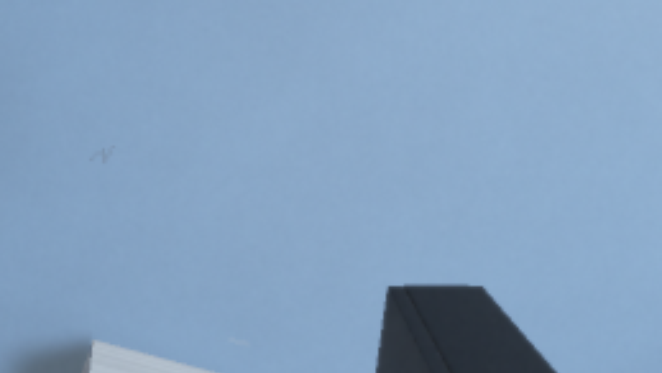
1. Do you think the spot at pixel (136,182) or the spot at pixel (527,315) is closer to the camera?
The spot at pixel (136,182)
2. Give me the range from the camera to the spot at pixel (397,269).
Approx. 21.5 cm
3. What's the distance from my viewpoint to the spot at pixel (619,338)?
Approx. 23.7 cm
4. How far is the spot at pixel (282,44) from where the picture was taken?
Approx. 18.2 cm
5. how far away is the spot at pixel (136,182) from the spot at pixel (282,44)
Approx. 4.8 cm
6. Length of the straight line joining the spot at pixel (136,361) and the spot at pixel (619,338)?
Approx. 12.4 cm
